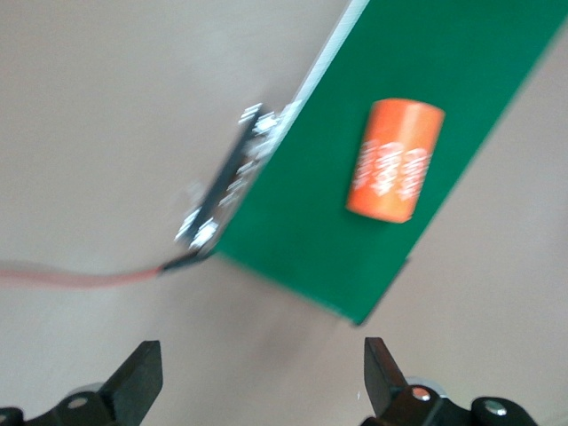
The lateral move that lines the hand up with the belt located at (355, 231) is 7 centimetres to the right.
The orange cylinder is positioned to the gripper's right.
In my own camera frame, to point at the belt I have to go up.
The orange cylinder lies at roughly 25 centimetres from the camera.
